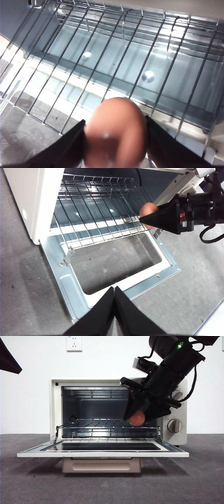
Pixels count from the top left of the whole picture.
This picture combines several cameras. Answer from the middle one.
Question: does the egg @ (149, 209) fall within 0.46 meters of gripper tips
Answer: Yes

